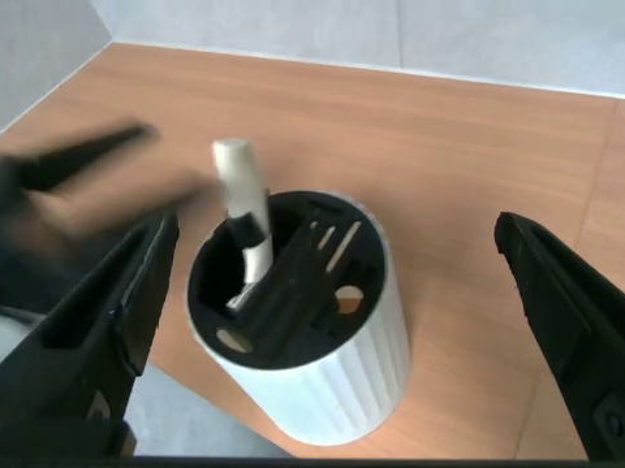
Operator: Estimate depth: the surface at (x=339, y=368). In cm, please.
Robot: 28.7cm
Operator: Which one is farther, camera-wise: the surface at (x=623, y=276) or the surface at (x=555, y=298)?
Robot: the surface at (x=623, y=276)
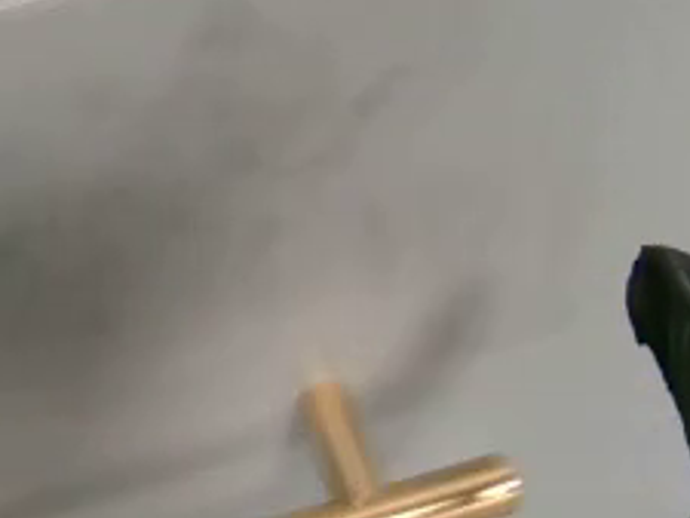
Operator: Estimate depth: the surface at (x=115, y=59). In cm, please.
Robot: 13.6cm
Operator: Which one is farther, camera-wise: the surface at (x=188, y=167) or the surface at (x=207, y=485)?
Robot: the surface at (x=207, y=485)
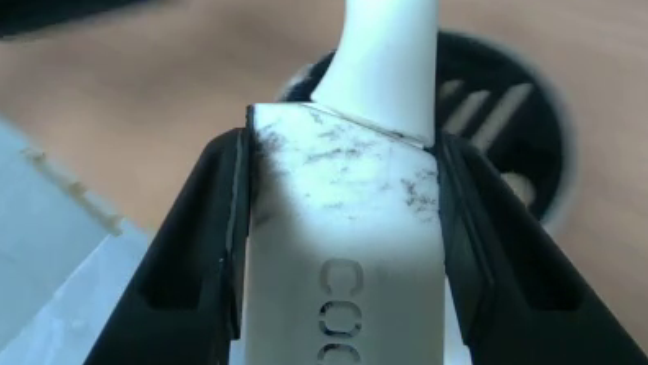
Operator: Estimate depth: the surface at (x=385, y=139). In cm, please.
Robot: 13.4cm
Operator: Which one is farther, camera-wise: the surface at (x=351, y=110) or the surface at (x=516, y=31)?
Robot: the surface at (x=516, y=31)
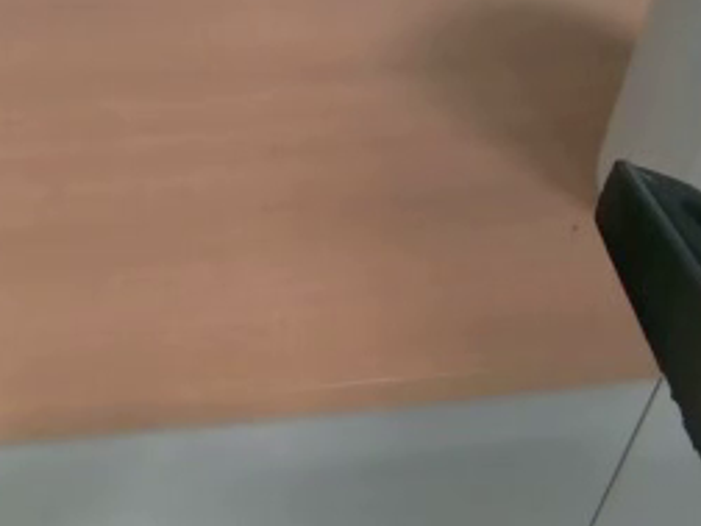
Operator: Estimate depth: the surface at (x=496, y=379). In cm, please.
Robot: 41.3cm
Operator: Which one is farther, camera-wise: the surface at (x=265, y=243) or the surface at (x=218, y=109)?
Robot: the surface at (x=218, y=109)
